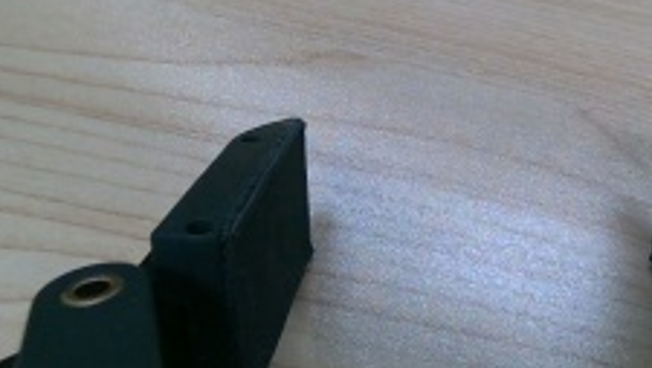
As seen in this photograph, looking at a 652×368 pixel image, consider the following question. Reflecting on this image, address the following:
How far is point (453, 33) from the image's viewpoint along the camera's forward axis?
0.412 ft

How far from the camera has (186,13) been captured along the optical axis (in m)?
0.137

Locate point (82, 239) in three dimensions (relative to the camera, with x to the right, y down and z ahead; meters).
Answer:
(-0.041, 0.009, 0.117)

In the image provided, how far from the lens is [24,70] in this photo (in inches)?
5.34

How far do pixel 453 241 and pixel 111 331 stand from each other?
6.1cm

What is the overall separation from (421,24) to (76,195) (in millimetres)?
73

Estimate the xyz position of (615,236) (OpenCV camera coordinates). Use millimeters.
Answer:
(50, 9, 103)

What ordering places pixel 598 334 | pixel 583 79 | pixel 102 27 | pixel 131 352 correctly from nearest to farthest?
1. pixel 131 352
2. pixel 598 334
3. pixel 583 79
4. pixel 102 27

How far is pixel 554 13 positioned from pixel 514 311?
6.4 centimetres

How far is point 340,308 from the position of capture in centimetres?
10.5

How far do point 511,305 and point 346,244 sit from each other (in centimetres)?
2.9

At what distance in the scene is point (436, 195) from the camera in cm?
11.1

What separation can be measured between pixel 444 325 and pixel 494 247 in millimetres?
16

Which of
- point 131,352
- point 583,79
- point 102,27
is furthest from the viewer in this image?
point 102,27

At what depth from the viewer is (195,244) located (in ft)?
0.218

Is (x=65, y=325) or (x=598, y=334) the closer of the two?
(x=65, y=325)

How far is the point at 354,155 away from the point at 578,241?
42mm

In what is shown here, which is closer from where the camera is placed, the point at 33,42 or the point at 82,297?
the point at 82,297

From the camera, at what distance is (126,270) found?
69 millimetres

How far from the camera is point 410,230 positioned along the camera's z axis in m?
0.109

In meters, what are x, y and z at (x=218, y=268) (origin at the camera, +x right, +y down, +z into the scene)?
(-0.010, 0.008, 0.067)

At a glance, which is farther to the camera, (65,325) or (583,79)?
(583,79)

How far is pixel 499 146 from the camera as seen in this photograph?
0.370 feet
